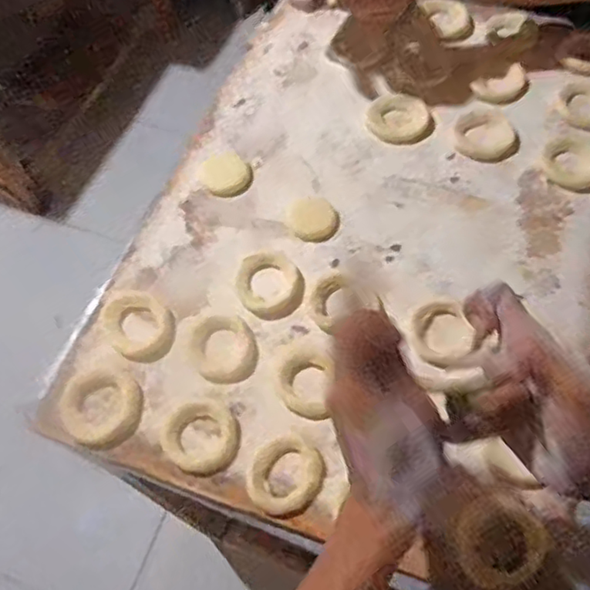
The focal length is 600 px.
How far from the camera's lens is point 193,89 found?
193.7cm

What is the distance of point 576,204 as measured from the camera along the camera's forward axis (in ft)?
1.88

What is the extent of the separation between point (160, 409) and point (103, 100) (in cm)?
161.7

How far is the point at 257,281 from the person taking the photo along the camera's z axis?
55.2 centimetres

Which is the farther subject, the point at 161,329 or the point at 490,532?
the point at 161,329

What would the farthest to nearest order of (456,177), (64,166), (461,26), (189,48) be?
1. (189,48)
2. (64,166)
3. (461,26)
4. (456,177)

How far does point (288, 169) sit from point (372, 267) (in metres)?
0.14

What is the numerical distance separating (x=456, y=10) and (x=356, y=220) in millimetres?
319

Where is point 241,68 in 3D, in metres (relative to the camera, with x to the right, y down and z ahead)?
(-0.061, -0.257, 0.671)

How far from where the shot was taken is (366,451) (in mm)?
353

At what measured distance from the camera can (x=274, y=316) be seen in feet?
1.77

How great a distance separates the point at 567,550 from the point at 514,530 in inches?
1.53

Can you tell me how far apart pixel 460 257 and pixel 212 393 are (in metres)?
0.25

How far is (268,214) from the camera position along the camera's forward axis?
588 mm

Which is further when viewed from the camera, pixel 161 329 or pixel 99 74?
pixel 99 74

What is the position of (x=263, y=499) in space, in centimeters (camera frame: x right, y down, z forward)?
(-2.4, 15.4, 47.1)

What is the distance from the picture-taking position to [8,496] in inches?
58.51

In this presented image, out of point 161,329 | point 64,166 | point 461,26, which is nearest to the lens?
point 161,329

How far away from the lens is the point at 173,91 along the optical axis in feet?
6.37

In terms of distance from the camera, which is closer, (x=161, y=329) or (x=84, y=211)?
(x=161, y=329)

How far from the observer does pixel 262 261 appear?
556 millimetres

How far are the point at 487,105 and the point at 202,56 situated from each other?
1.70 m

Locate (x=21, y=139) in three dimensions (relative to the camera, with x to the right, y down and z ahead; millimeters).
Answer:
(-785, -449, 1737)
